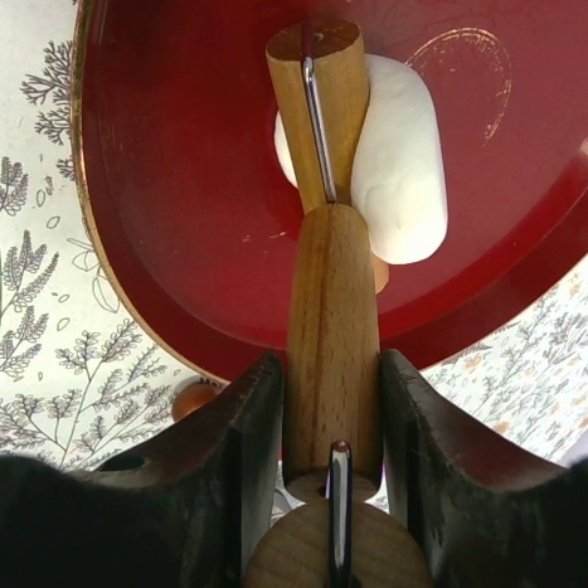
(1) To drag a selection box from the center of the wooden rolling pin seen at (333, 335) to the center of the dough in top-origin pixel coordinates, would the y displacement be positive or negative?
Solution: Negative
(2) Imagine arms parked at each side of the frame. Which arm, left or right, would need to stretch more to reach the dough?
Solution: Left
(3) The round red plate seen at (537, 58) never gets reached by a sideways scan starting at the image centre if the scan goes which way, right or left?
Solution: Left
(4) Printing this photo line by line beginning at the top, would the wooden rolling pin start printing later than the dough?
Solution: Yes
